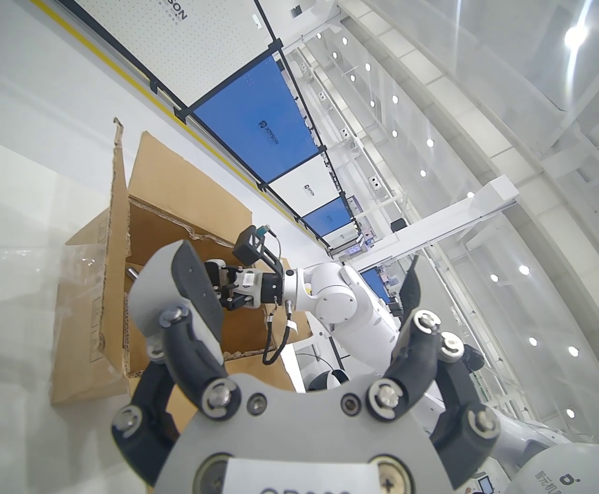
Comparing how far the surface at (142, 106) and the surface at (431, 230) are from the camera, the farther is the surface at (431, 230).
Relative to the camera, the surface at (537, 323) sits at a depth of 6.42 m.
Along the camera's viewing axis, the surface at (474, 123) is 6.60 m out.
The surface at (379, 134) is at a depth of 8.66 m.
The distance of the surface at (468, 312) from the surface at (537, 323) is about 1.95 m.
The surface at (184, 125) appears at a camera distance of 2.10 m.
